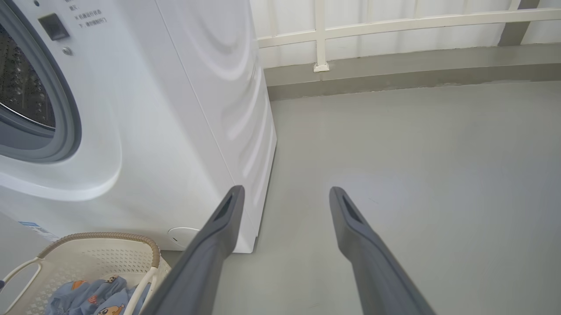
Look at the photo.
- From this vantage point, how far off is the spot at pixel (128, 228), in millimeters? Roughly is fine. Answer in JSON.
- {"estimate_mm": 430}
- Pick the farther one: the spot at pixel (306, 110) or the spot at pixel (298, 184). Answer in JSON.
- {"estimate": "spot at pixel (306, 110)"}
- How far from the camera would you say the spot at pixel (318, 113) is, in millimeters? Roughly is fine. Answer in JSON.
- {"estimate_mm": 881}
